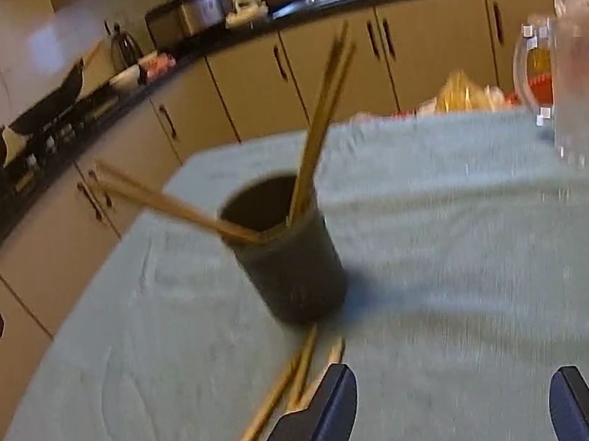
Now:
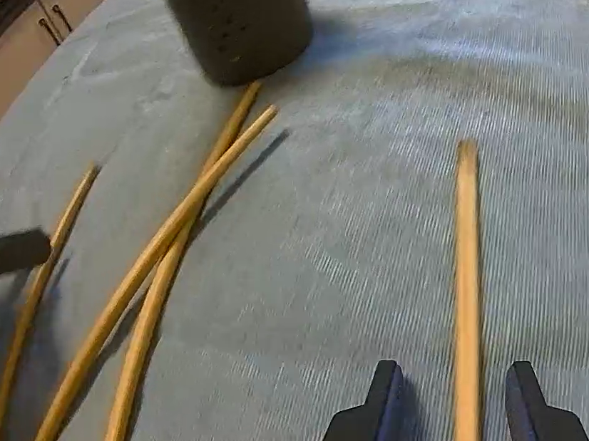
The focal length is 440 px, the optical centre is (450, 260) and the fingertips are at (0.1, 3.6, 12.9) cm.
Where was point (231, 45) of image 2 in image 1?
[293, 299]
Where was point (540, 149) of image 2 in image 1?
[500, 373]
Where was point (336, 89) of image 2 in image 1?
[370, 336]
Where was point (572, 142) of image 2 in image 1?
[520, 366]
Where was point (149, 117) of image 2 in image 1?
[236, 346]
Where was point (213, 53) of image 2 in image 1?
[280, 301]
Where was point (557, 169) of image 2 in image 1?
[511, 386]
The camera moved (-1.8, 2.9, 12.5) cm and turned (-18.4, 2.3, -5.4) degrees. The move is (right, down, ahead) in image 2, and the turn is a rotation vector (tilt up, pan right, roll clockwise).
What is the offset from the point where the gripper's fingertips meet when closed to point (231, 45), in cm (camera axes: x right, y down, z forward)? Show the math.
Same point in image 1: (293, 299)
Lens distortion: too large to triangulate
Estimated depth: about 18.3 cm
Right of the camera: about -11.1 cm
Down from the camera: about -10.9 cm
Offset = (right, down, depth) - fingertips = (-11.1, -10.9, 18.3) - (0.1, 3.6, 12.9) = (-11.2, -14.5, 5.4) cm
Between the fingers? no
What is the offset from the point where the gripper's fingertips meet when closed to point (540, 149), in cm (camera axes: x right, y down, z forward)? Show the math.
Same point in image 1: (500, 373)
Lens distortion: too large to triangulate
Estimated depth: about 16.8 cm
Right of the camera: about 3.6 cm
Down from the camera: about -4.4 cm
Offset = (right, down, depth) - fingertips = (3.6, -4.4, 16.8) - (0.1, 3.6, 12.9) = (3.5, -8.0, 3.9) cm
Between the fingers? no
